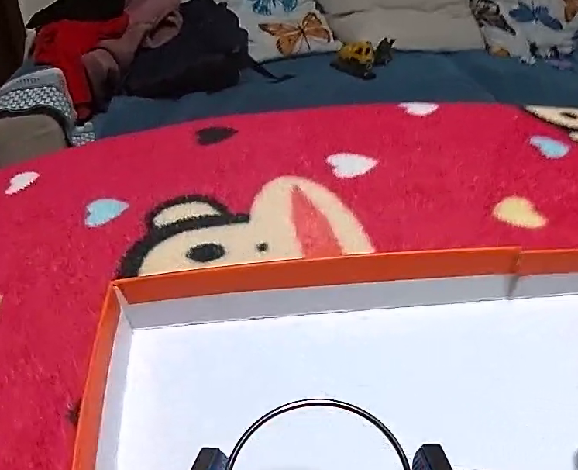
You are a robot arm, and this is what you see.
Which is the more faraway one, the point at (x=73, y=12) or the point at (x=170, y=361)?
The point at (x=73, y=12) is further.
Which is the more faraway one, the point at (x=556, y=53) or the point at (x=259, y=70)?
The point at (x=556, y=53) is further.
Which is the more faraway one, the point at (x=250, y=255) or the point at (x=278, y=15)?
The point at (x=278, y=15) is further.
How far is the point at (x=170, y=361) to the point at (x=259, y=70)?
1202 mm
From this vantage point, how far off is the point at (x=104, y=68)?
I'd estimate 1162 mm.
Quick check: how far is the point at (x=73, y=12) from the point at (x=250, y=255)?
Somewhere around 1280 mm.
